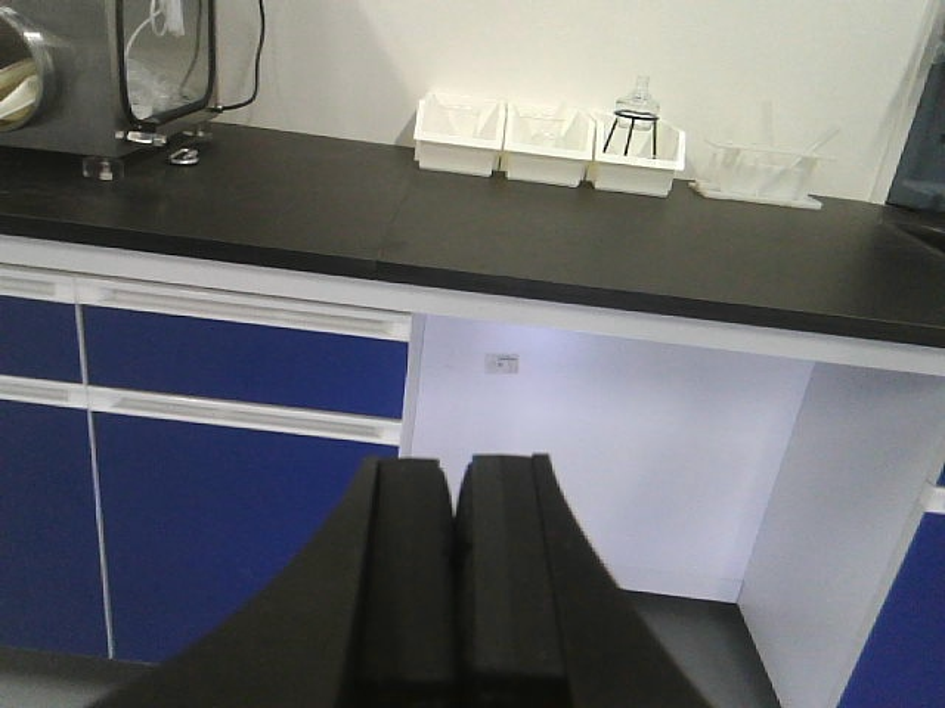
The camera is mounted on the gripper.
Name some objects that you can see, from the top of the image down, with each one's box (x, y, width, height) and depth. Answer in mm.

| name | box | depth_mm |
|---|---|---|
| white plastic basket | [413, 93, 93, 84] | 1308 |
| white plastic basket | [502, 103, 93, 84] | 1309 |
| white plastic basket | [588, 112, 97, 86] | 1257 |
| blue drawer cabinet | [0, 295, 81, 87] | 889 |
| blue drawer cabinet | [84, 307, 324, 112] | 890 |
| blue drawer cabinet | [0, 401, 108, 255] | 1043 |
| blue drawer cabinet | [94, 414, 302, 247] | 984 |

